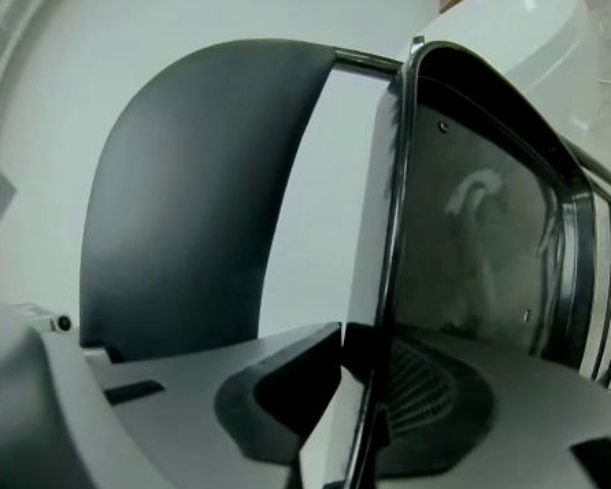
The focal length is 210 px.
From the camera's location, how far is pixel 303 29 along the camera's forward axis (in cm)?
63.9

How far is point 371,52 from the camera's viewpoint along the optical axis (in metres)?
0.68

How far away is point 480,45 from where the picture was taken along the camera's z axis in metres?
0.22

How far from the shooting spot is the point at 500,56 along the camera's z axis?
185 mm
